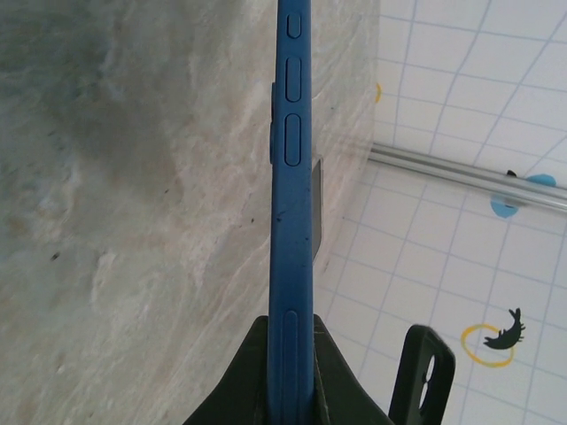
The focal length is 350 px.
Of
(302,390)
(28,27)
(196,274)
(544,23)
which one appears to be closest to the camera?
(302,390)

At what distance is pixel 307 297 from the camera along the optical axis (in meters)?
0.068

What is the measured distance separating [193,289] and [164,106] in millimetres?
110

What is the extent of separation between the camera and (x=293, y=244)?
0.069 m

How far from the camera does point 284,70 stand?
0.077 metres

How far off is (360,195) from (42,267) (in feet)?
2.149

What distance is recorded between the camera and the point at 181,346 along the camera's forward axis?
212 mm

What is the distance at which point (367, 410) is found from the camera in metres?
0.053

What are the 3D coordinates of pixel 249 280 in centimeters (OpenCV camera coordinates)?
(-2.7, 5.4, 28.4)

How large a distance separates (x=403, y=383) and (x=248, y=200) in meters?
0.142

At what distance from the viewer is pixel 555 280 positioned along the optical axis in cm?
59.2

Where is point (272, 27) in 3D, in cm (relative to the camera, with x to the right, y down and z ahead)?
(-0.6, -10.6, 19.6)

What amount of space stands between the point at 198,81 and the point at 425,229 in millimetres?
608

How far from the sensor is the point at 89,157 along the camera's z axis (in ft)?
0.375

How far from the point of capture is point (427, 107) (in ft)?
1.852

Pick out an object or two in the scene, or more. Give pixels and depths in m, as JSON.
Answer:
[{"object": "blue case", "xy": [292, 222], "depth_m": 0.070}]

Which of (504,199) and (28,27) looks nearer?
(28,27)

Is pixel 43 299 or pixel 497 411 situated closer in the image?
pixel 43 299
